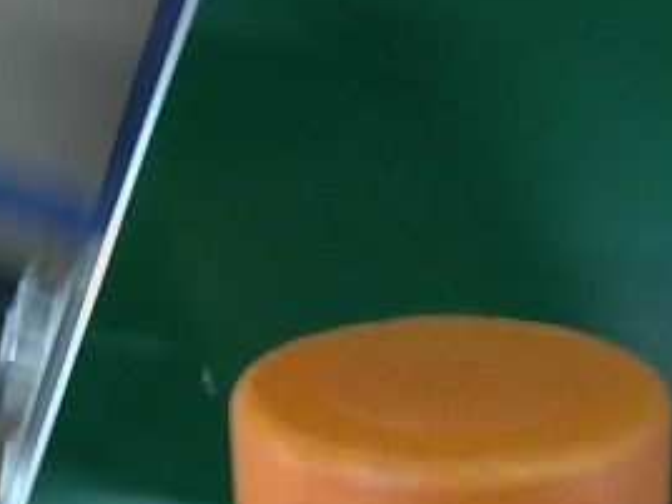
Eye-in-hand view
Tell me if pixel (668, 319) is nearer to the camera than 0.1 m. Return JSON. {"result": false}
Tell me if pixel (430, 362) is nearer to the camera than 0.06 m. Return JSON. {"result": false}
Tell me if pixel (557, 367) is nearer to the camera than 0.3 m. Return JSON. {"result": true}
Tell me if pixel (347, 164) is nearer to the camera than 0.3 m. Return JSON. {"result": true}
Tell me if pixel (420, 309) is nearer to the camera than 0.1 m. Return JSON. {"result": false}
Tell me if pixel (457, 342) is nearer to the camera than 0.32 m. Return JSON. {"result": true}
